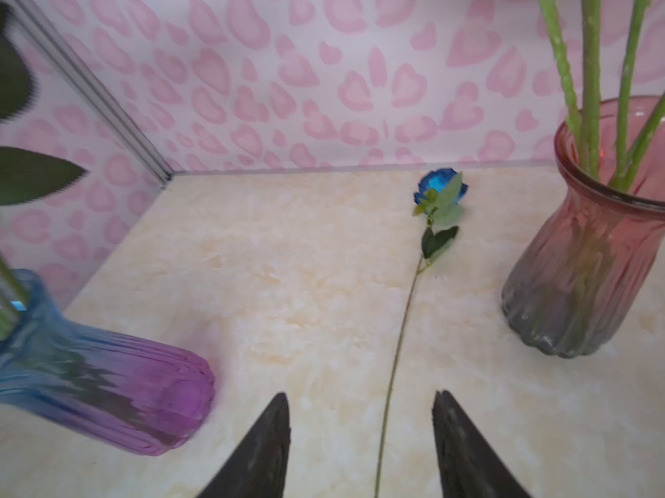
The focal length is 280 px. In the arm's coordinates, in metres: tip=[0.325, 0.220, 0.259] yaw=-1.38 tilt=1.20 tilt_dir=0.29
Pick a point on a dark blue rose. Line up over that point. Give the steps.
Dark blue rose: pixel (439, 188)
Going straight down, the gripper lands at: (421, 475)
Gap right in the picture ≈ 0.078 m
Gap up in the picture ≈ 0.304 m
Picture right, in the arm's axes = (cos(yaw), sin(yaw)) = (cos(-1.38), sin(-1.38)) = (0.190, -0.982)
Picture up, in the arm's axes = (-sin(yaw), cos(yaw)) = (0.982, 0.190)
Move = gap right × picture right + gap up × picture up = 0.078 × (0.190, -0.982) + 0.304 × (0.982, 0.190) = (0.313, -0.019) m
New position = tip + move = (0.325, 0.220) + (0.313, -0.019) = (0.638, 0.201) m
Length of the move = √(0.313² + (-0.019)²) = 0.314 m
Lined up before the move (within 0.02 m)? 0.314 ≥ 0.02, so no
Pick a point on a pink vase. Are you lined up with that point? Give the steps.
Pink vase: pixel (613, 255)
Going straight down, the gripper lands at: (421, 475)
Gap right in the picture ≈ 0.158 m
Gap up in the picture ≈ 0.096 m
Picture right, in the arm's axes = (cos(yaw), sin(yaw)) = (cos(-1.38), sin(-1.38)) = (0.190, -0.982)
Picture up, in the arm's axes = (-sin(yaw), cos(yaw)) = (0.982, 0.190)
Move = gap right × picture right + gap up × picture up = 0.158 × (0.190, -0.982) + 0.096 × (0.982, 0.190) = (0.124, -0.137) m
New position = tip + move = (0.325, 0.220) + (0.124, -0.137) = (0.449, 0.083) m
Length of the move = √(0.124² + (-0.137)²) = 0.185 m
Lined up (within 0.02 m)? 0.185 ≥ 0.02, so no
